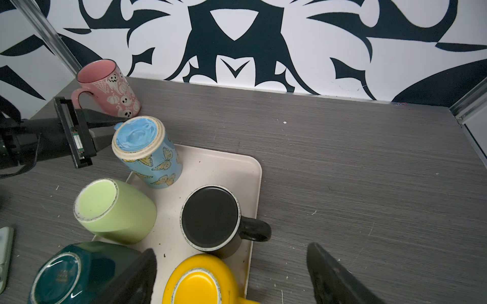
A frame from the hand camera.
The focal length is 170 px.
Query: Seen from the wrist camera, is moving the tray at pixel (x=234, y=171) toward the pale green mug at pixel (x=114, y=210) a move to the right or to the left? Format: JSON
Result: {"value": "left"}
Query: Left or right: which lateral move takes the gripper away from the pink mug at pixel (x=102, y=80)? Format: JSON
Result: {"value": "right"}
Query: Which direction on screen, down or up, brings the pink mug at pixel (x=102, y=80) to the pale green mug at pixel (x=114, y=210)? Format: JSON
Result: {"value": "down"}
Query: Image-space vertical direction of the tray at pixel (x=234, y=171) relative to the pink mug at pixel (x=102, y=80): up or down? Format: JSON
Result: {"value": "down"}
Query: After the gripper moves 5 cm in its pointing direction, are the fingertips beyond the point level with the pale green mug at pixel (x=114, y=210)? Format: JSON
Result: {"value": false}
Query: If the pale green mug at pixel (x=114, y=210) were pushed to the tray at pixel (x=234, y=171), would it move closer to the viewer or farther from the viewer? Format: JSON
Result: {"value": "farther"}
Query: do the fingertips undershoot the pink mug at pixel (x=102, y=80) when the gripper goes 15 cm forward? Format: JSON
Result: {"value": true}
